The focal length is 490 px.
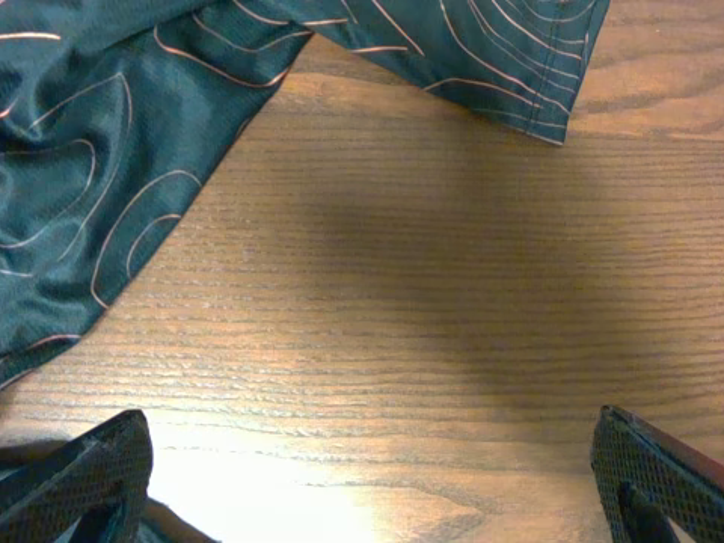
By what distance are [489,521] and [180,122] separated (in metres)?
0.223

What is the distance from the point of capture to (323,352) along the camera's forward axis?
0.700 ft

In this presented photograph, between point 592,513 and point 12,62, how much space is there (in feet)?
1.070

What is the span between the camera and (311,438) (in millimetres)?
207

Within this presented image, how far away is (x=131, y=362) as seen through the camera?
0.205m

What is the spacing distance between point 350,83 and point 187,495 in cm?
19.6

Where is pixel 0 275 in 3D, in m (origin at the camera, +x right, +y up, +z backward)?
(-0.151, -0.002, -0.204)

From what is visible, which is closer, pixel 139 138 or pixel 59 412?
pixel 59 412

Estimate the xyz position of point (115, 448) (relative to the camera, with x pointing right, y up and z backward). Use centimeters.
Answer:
(-4.2, -3.0, -8.3)

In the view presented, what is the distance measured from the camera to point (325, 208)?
0.224 m

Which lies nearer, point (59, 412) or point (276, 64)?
point (59, 412)

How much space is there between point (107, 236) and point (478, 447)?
0.609 ft

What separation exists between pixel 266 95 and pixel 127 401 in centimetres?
14.8

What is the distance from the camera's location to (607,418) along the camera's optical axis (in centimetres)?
9.0

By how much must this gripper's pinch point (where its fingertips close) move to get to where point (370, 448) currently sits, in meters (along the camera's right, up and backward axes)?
(0.003, -0.041, -0.114)

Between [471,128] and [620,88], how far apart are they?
0.085 m

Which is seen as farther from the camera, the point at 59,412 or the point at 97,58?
the point at 97,58

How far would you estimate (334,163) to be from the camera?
22.7 centimetres

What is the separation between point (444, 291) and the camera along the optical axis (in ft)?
0.732

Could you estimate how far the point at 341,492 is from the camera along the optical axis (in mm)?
205

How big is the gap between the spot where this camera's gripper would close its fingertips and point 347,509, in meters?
0.128

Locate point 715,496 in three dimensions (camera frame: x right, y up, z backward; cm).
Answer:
(4.6, -2.9, -6.3)

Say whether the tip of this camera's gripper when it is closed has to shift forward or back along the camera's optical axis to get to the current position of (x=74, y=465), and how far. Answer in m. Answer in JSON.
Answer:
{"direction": "back", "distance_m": 0.023}

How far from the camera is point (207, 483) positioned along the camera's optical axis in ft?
0.658

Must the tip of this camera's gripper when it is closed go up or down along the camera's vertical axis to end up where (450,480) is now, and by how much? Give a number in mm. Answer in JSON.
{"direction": "down", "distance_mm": 56}
